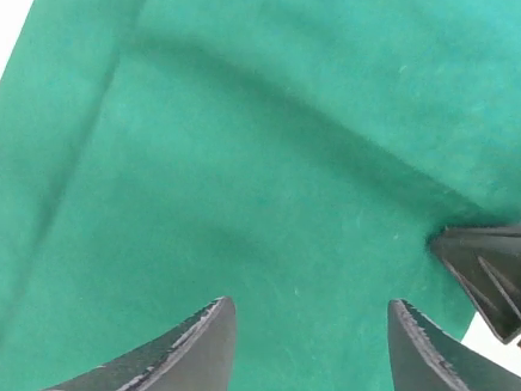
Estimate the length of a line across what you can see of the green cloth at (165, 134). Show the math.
True span ≈ 25.8 cm
Opposite edges: (9, 66), (425, 248)
Span in the image = sqrt((425 - 9)^2 + (248 - 66)^2) = 454 px
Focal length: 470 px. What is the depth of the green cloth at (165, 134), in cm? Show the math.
Distance = focal length * true span / span in the image = 470 * 25.8 / 454 = 26.7 cm
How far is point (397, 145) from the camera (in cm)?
29.7
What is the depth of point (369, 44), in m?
0.27
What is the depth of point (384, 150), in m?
0.30
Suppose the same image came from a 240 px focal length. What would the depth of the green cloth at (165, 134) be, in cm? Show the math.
Distance = focal length * true span / span in the image = 240 * 25.8 / 454 = 13.6 cm
